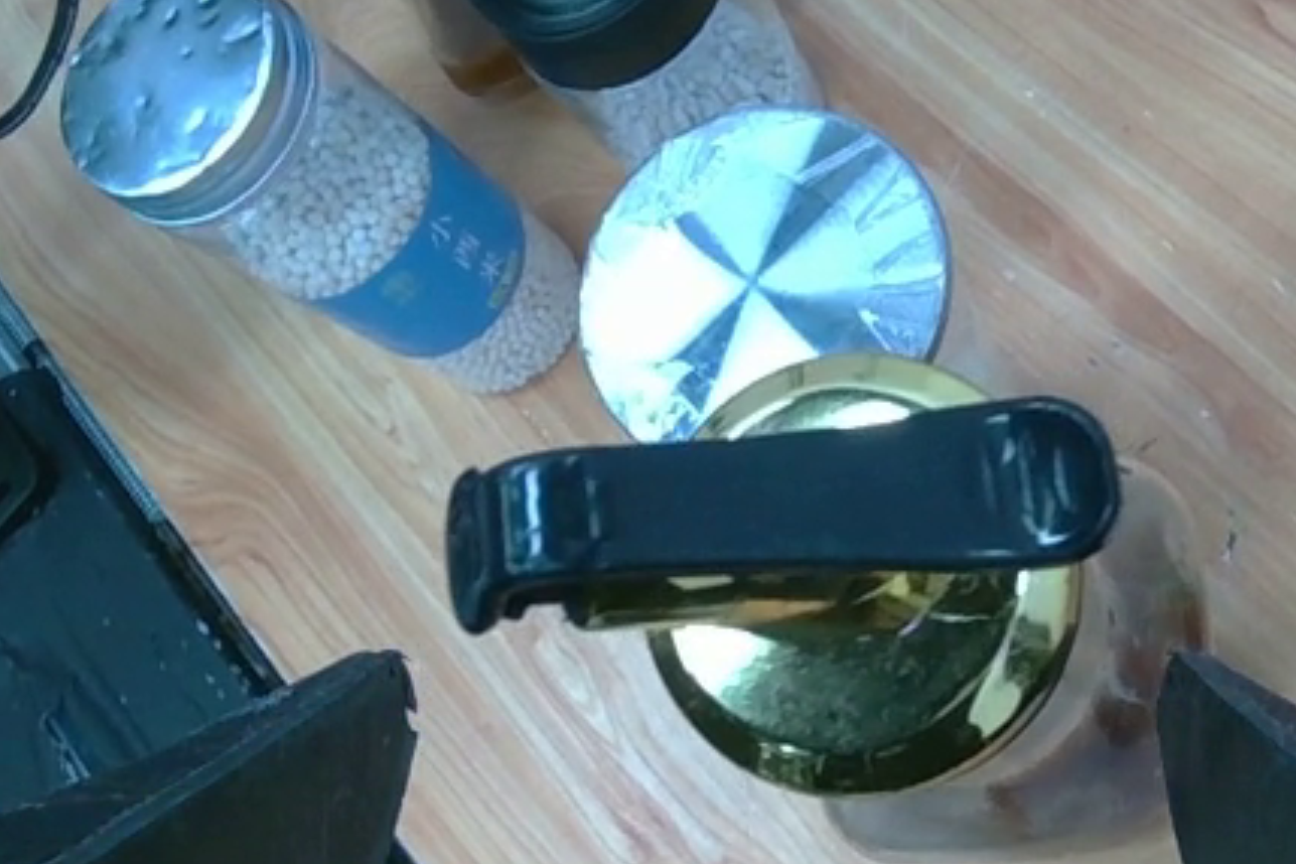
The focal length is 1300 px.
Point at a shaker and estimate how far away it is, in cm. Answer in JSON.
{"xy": [234, 128], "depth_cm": 27.4}
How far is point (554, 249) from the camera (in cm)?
39.8
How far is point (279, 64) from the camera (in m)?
0.28
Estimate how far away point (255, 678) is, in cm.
42.7
